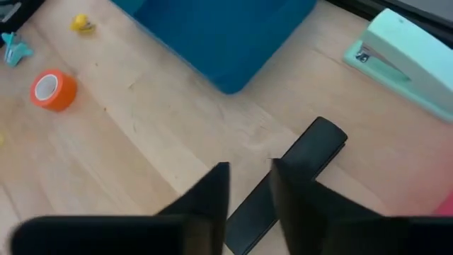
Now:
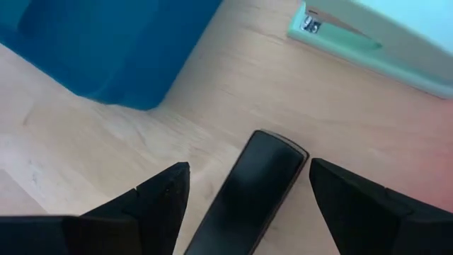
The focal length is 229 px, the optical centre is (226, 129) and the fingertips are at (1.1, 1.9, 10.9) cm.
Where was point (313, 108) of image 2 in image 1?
[352, 113]
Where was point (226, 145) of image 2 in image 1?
[284, 128]
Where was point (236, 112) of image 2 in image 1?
[295, 107]
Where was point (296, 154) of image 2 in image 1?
[343, 135]
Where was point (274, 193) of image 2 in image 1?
[324, 156]
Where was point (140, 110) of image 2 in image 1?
[223, 93]
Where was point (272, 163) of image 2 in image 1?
[326, 138]
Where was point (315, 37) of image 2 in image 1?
[363, 65]
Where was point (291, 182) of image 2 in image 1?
[334, 154]
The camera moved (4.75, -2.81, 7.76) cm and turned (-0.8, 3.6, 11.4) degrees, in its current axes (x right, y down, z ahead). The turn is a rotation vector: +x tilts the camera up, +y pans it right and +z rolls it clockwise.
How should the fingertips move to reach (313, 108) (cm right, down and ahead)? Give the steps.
Same point in image 1: (352, 113)
Lens distortion: small
Corrected for the turn = (352, 113) rotated by (0.8, -3.6, -11.4) degrees = (328, 88)
Shift in y = 88 - 108 = -20 px
Pixels from centre = 88 - 129 = -41 px
Depth = (focal length * move down - pixels from centre * move ahead) / shift = (229 * (-2.81) - (-41) * 7.76) / (-20) = (-643.49 - (-318.16)) / (-20) = -325.33 / (-20) = 16.3 cm
Right of the camera = (x - centre x) * depth / focal length = (313 - 226) * 16.3 / 229 = 6.2 cm
Down from the camera = (y - centre y) * depth / focal length = (108 - 129) * 16.3 / 229 = -1.5 cm
Offset = (right, down, depth) - fingertips = (6.2, -1.5, 16.3) - (1.1, 1.9, 10.9) = (5.1, -3.4, 5.4) cm
If I closed now, would that point be between the fingertips? no
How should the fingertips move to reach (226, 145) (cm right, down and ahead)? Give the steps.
Same point in image 1: (284, 128)
Lens distortion: small
Corrected for the turn = (284, 128) rotated by (0.8, -3.6, -11.4) degrees = (267, 115)
Shift in x = 267 - 226 = 41 px
Pixels from centre = 267 - 226 = 41 px
Depth = (focal length * move right - pixels from centre * move ahead) / shift = (229 * 4.75 - 41 * 7.76) / 41 = (1087.75 - 318.16) / 41 = 769.59 / 41 = 18.8 cm
Right of the camera = (x - centre x) * depth / focal length = (226 - 226) * 18.8 / 229 = 0.0 cm
Down from the camera = (y - centre y) * depth / focal length = (145 - 129) * 18.8 / 229 = 1.3 cm
Offset = (right, down, depth) - fingertips = (0.0, 1.3, 18.8) - (1.1, 1.9, 10.9) = (-1.1, -0.6, 7.9) cm
If I closed now, would that point be between the fingertips? no
